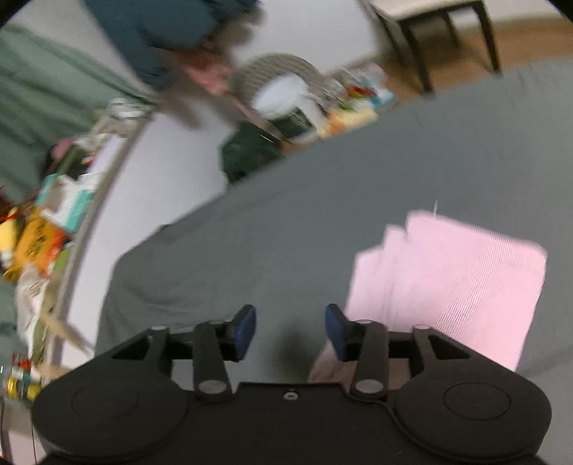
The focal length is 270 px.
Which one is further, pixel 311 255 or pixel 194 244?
pixel 194 244

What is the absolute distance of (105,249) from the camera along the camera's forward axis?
71.4 centimetres

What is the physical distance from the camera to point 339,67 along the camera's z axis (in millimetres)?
1202

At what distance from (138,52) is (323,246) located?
95.2 cm

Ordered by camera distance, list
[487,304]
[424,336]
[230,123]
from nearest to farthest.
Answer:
[424,336] < [487,304] < [230,123]

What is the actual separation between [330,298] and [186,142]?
1214mm

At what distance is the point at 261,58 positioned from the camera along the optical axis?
113.7 cm

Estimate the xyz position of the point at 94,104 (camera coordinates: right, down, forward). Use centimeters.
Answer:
(-80.1, -58.9, 74.7)

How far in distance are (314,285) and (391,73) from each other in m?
1.35

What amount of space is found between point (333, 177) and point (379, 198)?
0.223 ft

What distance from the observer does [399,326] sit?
0.19 meters

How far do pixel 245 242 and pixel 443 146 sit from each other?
262 millimetres

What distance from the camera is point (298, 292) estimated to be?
26.1cm

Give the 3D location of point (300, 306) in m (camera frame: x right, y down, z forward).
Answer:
(0.009, 0.056, 0.254)

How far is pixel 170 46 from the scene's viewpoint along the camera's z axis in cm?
71.8

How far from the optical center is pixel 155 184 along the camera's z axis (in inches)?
37.95

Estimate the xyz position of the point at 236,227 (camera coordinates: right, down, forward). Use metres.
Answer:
(-0.073, -0.028, 0.352)

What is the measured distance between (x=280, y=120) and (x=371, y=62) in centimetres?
66.9

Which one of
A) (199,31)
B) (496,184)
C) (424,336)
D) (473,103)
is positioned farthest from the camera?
(199,31)

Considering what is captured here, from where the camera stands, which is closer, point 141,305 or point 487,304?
point 487,304

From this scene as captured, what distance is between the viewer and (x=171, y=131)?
1080 millimetres

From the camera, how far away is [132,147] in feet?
2.87

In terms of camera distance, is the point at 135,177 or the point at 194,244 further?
the point at 135,177
